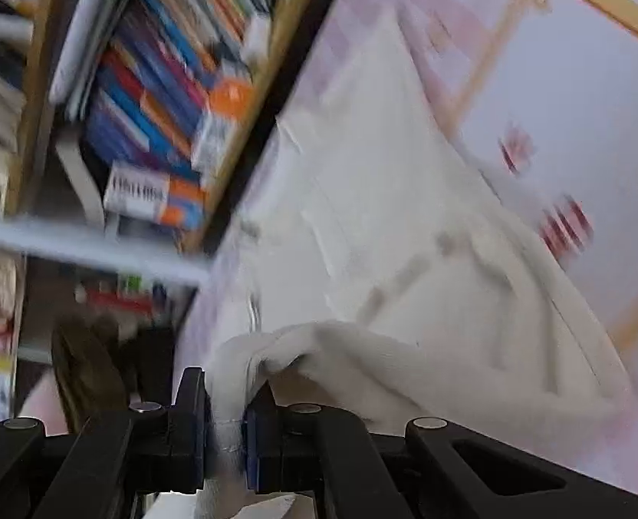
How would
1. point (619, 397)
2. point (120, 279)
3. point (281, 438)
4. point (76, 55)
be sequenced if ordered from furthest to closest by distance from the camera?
point (120, 279), point (76, 55), point (619, 397), point (281, 438)

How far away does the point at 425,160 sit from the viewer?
0.37 metres

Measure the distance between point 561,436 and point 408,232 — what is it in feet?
0.59

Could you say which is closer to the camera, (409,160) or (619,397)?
(619,397)

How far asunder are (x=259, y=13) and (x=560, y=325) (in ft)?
1.88

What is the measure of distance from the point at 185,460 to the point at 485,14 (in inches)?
13.52

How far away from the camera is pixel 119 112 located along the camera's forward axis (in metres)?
0.75

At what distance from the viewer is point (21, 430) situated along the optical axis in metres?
0.08

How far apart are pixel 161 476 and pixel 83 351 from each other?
87.2cm

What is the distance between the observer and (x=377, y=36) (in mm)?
469

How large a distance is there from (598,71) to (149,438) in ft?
0.86

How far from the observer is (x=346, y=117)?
49.6 centimetres

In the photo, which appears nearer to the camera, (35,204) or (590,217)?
(590,217)

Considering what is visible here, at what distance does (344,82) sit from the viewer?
0.51m

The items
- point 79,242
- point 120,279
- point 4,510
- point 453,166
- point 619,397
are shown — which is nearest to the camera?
point 4,510

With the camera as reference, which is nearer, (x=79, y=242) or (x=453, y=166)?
(x=453, y=166)

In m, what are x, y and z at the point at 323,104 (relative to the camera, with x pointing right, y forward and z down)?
(0.007, 0.547, -0.150)

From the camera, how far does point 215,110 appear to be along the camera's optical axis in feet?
2.34

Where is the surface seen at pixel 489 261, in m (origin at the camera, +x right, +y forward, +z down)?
(0.089, 0.290, 0.001)

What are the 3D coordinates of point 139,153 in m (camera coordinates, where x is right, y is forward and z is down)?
(-0.261, 0.802, -0.157)

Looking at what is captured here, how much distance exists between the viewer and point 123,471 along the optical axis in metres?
0.07

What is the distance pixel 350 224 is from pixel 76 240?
53.2 centimetres

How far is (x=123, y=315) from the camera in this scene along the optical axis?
104.9 cm
